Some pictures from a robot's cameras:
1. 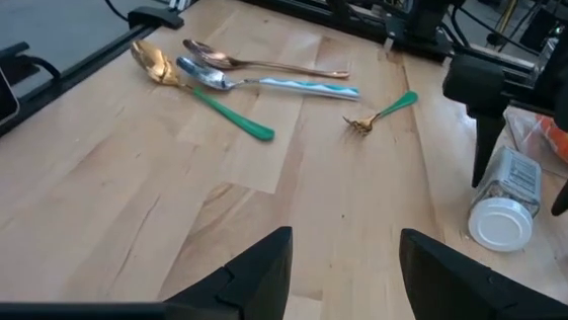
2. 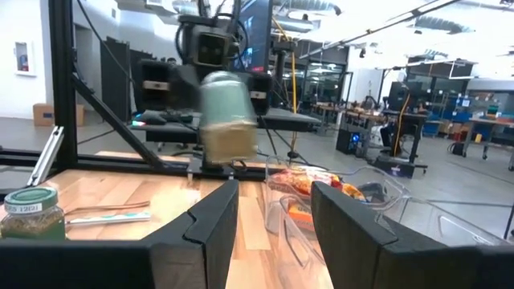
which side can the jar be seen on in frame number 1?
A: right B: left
A
